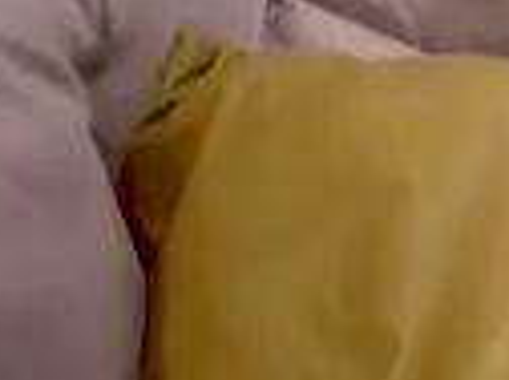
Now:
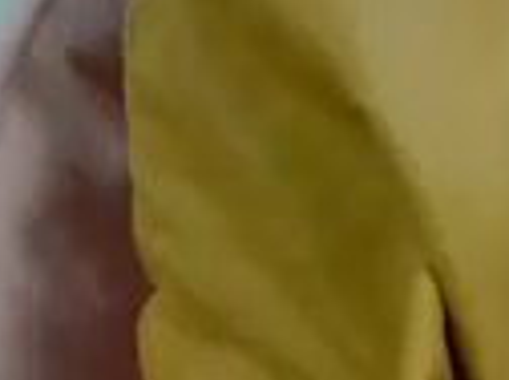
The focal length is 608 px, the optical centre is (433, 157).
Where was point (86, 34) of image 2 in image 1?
out of view
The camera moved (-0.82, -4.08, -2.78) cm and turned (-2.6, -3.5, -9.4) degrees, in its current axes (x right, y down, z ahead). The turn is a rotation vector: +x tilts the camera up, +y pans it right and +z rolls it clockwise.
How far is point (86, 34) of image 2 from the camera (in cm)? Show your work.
In image 1: out of view, so can't triangulate
Depth by eye ~ 23.8 cm
